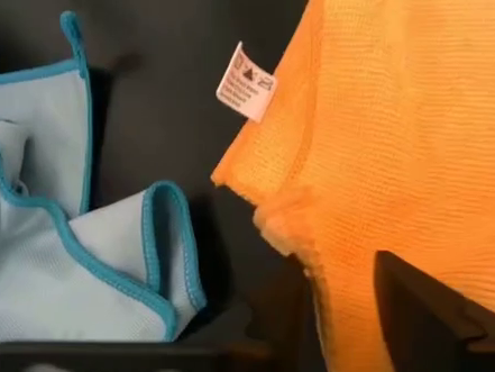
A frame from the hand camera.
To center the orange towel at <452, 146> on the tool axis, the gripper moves 41 millimetres to the right and 31 millimetres up.
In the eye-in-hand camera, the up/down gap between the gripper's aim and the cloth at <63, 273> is 30 millimetres down.
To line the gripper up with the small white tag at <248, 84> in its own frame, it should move 32 millimetres to the left and 50 millimetres up.
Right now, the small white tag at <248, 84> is 81 millimetres from the gripper tips.
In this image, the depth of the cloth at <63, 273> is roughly 161 millimetres.
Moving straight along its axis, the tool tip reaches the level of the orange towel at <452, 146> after 27 millimetres.
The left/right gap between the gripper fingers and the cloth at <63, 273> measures 118 millimetres to the left.
